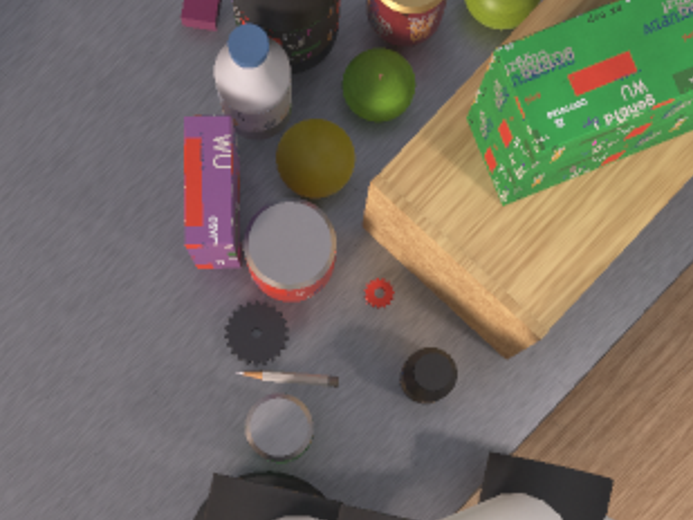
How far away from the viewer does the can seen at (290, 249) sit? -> Looking through the camera, the can seen at (290, 249) is about 1.49 m away.
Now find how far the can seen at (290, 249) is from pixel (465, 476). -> The direct distance between pixel (465, 476) and the can seen at (290, 249) works out to 0.26 m.
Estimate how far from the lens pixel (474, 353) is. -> Pixel (474, 353) is at a depth of 1.59 m.
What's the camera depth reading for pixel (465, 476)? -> Along the camera's viewing axis, pixel (465, 476) is 1.58 m out.
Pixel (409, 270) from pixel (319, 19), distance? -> Measured point to point, pixel (409, 270) and pixel (319, 19) are 0.25 m apart.
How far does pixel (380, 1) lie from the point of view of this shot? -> In camera coordinates, pixel (380, 1) has a depth of 1.51 m.
